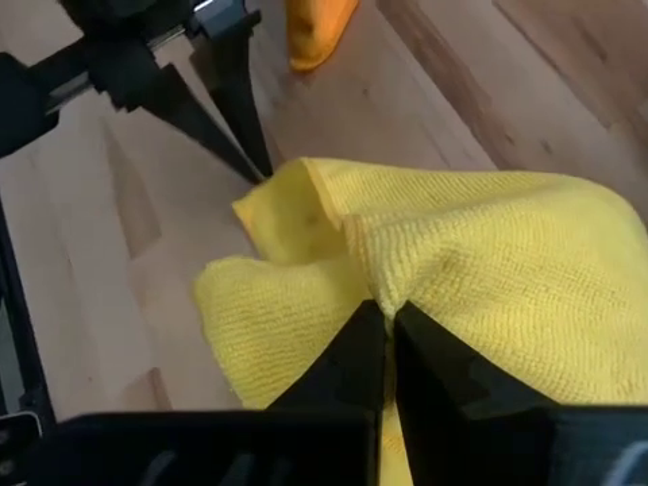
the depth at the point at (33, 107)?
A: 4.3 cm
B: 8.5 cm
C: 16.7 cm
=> C
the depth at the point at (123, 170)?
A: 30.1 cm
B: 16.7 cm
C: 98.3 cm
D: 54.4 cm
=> A
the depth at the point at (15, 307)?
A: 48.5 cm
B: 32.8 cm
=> B
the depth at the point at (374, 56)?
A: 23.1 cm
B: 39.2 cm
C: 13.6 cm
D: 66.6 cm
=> A
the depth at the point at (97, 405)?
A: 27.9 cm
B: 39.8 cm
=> A
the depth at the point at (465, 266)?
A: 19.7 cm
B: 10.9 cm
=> B
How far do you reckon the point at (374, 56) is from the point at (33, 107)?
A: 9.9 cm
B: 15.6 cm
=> B
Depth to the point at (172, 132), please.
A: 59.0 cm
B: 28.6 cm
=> B
